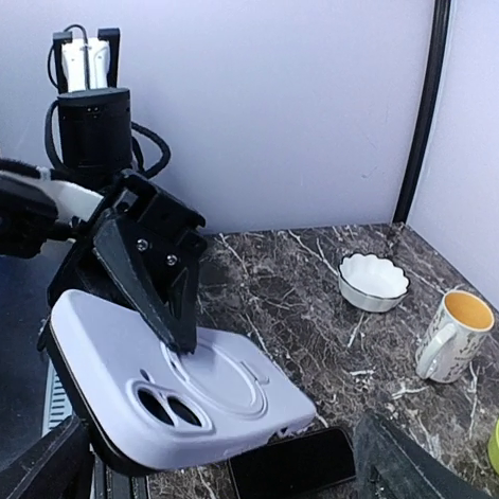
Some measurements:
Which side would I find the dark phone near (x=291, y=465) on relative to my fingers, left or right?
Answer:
Confirmed: right.
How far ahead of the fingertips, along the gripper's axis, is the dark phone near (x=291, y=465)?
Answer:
It's 15.9 centimetres.
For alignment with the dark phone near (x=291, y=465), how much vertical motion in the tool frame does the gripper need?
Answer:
You need 28.3 centimetres down.
